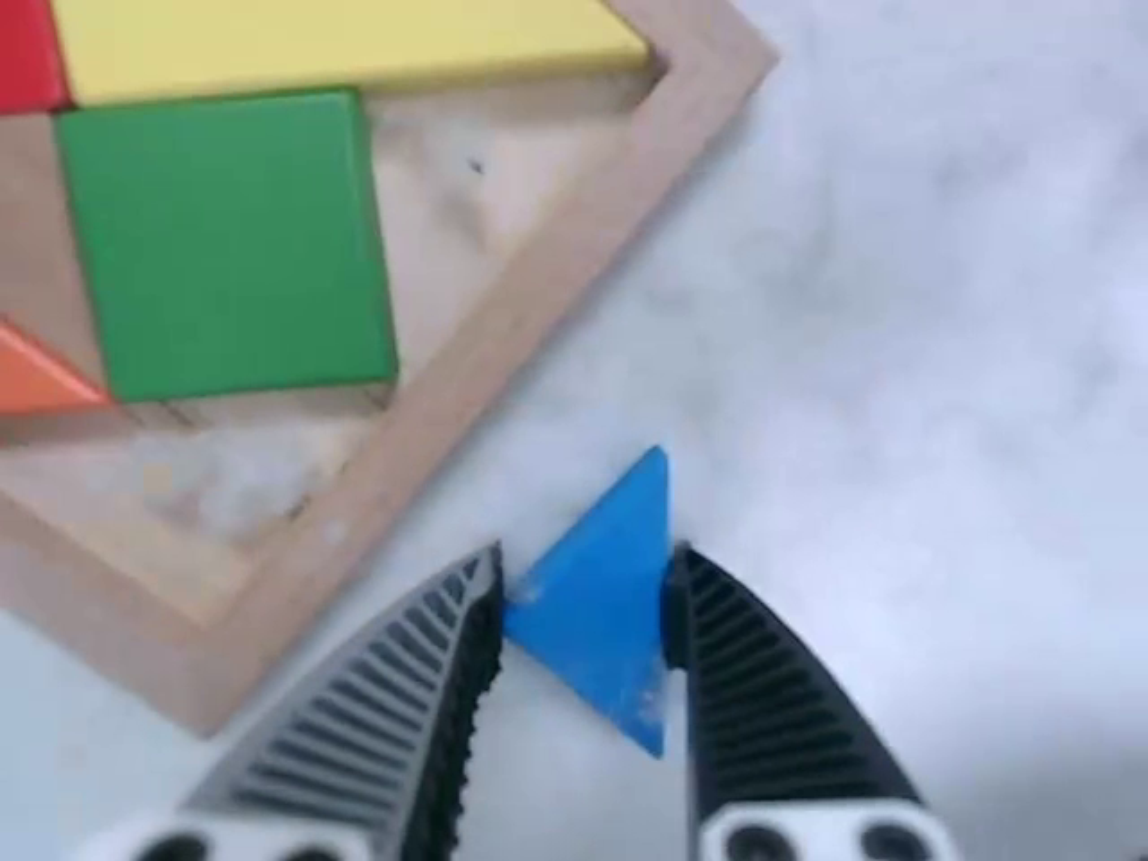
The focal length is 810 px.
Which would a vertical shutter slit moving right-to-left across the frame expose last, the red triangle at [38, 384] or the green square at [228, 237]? The red triangle
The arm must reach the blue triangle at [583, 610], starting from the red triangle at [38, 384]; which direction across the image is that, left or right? Right
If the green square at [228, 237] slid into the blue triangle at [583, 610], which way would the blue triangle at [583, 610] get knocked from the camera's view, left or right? Right
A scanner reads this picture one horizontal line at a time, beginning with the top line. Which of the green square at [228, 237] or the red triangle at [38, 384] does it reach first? The green square
